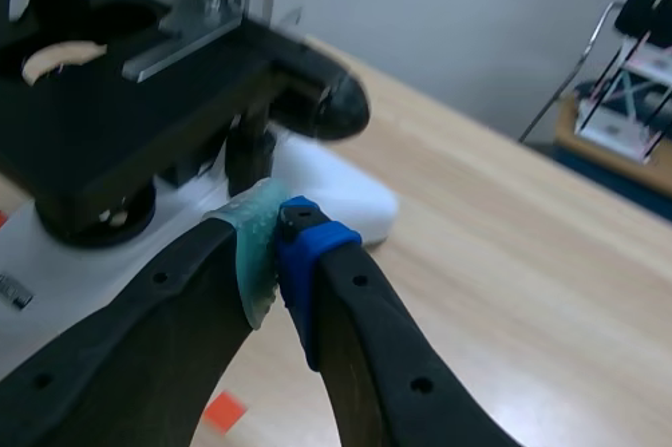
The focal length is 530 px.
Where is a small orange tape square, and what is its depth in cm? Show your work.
Pixel: (224, 414)
Edge pixels: (213, 425), (234, 399)
Size in the image = √((234 - 213)² + (425 - 399)²) = 33 px
Real size ≈ 1.9 cm
Depth = focal length · real size / size in the image = 530 · 1.9 / 33 = 30.5 cm
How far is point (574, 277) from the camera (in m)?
0.435
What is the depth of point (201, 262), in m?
0.093
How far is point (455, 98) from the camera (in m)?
1.470
